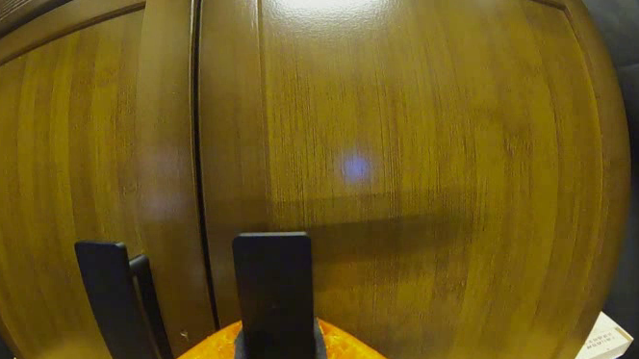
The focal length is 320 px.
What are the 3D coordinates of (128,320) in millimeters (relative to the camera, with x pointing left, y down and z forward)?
(86, 73, 108)

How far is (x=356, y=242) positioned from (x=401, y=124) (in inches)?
2.60

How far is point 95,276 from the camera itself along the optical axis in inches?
4.18

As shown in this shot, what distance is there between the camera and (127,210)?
0.463 feet

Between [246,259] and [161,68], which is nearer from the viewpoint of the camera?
[246,259]

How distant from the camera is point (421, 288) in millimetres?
145

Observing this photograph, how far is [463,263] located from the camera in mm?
145

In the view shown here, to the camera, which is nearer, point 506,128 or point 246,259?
point 246,259

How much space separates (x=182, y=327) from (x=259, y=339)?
67 mm

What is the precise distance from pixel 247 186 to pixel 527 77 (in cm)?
16.6

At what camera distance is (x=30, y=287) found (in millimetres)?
141

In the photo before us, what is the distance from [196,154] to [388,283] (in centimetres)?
11.9

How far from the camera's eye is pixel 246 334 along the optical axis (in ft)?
0.35

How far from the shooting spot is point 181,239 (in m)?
0.14

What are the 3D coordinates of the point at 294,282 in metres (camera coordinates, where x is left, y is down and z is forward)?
(0.008, 0.043, 0.108)

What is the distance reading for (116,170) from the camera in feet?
0.46
